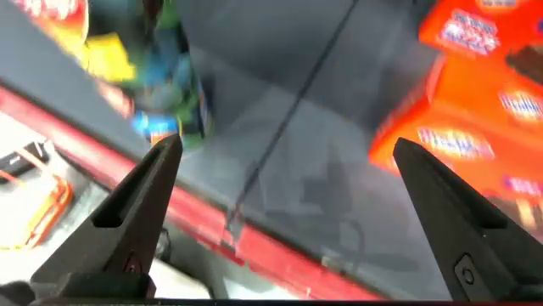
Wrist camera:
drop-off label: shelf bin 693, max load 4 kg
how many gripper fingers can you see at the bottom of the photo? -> there are two gripper fingers, one on each side.
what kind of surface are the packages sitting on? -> they're on a dark grey surface with a seam across it and a red edge.
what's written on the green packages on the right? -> those packages are orange, not green
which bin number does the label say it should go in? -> bin 693
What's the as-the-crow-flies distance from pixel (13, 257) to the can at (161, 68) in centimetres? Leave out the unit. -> 132.8
